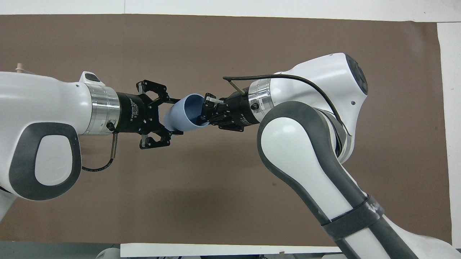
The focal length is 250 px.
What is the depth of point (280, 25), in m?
0.885
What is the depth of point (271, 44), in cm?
88.2
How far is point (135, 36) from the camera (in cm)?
87.7
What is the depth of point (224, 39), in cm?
88.3
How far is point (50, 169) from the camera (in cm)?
32.9
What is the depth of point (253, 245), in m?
0.819
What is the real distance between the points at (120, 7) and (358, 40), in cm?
86.8
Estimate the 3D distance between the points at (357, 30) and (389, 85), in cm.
23.1
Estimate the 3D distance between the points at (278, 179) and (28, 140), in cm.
69.5
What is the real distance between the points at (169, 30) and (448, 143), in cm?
105.8
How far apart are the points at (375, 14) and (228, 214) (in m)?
0.887
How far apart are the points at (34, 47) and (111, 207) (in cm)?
63.9
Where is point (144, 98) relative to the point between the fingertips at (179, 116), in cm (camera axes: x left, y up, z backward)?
5.3, 3.2, 8.6
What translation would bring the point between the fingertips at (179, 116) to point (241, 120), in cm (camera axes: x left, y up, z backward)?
-14.3, -1.2, 10.1
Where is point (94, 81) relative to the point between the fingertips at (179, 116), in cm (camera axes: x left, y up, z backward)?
11.8, 5.5, 14.9
